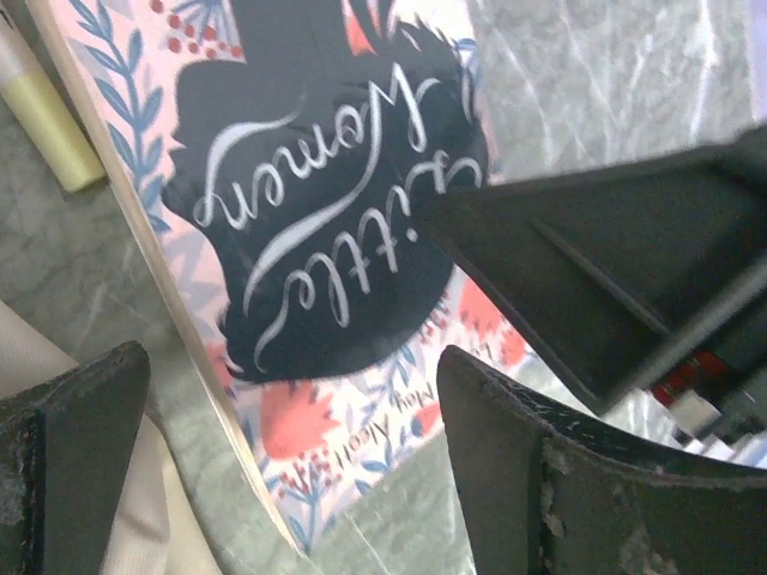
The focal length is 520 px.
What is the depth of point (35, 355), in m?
0.138
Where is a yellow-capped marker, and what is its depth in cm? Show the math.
Pixel: (34, 101)
Endpoints: (3, 100), (45, 72)
Apparent size = sqrt((45 - 3)^2 + (100 - 72)^2) = 50 px
True size: about 1.3 cm
Depth = focal length * true size / apparent size = 520 * 1.3 / 50 = 13.5 cm
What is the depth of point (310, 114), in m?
0.141
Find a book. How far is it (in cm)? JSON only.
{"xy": [333, 240], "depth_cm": 15.1}
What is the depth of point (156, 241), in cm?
12.5
